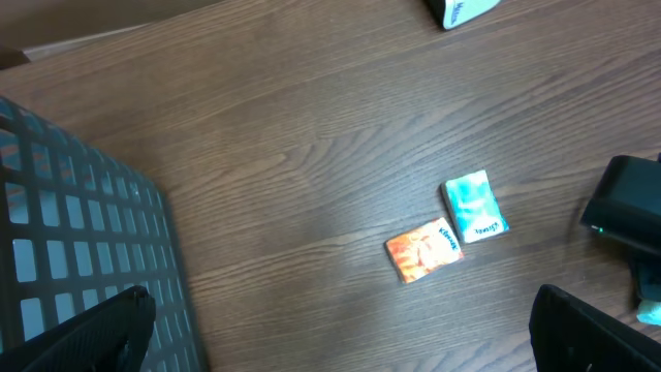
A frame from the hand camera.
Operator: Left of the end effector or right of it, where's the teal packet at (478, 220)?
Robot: Right.
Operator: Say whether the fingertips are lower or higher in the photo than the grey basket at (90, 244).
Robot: Lower.
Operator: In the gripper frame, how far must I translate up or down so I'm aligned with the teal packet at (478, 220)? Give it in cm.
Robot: 12.7cm down.
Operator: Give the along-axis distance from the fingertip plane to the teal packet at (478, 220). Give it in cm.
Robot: 25.0cm.
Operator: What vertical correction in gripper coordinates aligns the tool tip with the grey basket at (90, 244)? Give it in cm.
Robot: 8.0cm down.
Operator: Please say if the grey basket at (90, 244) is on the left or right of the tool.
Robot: Left.
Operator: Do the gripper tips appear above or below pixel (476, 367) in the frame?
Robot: Above.
